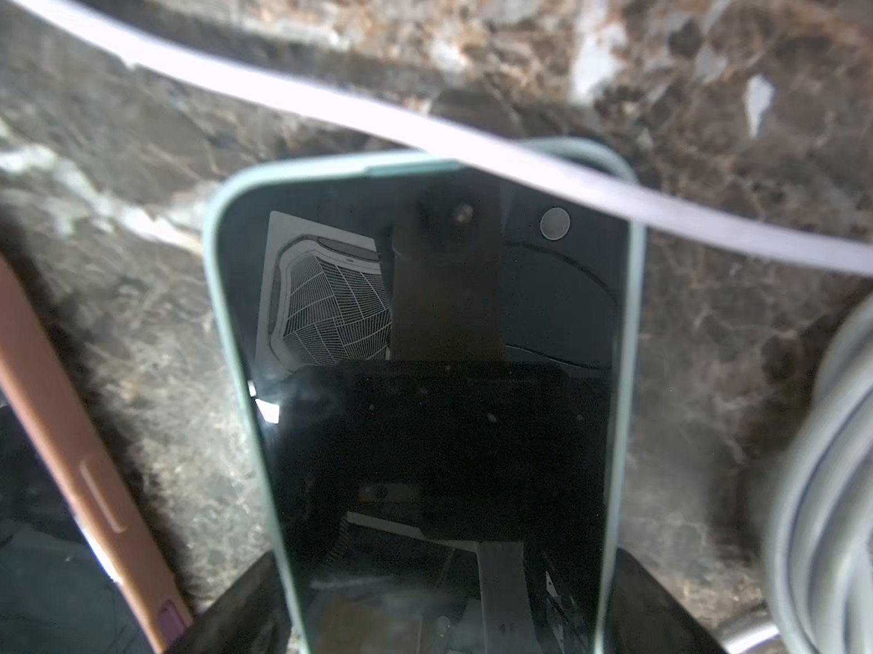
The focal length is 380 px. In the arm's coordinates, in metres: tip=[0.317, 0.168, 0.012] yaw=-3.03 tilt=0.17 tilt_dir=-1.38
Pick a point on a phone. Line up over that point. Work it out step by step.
Phone: at (428, 299)
Where the gripper would land: (442, 557)
Error right in the picture ≈ -0.003 m
Error up in the picture ≈ 0.063 m
Picture right, in the arm's axes = (cos(yaw), sin(yaw)) = (cos(-3.03), sin(-3.03)) = (-0.994, -0.111)
Picture up, in the arm's axes = (-sin(yaw), cos(yaw)) = (0.111, -0.994)
Move = error right × picture right + error up × picture up = -0.003 × (-0.994, -0.111) + 0.063 × (0.111, -0.994) = (0.010, -0.062) m
Target = tip + move = (0.317, 0.168) + (0.010, -0.062) = (0.327, 0.106) m
Length of the move = √(0.010² + (-0.062)²) = 0.063 m
Already lined up (within 0.02 m)? 0.063 ≥ 0.02, so no
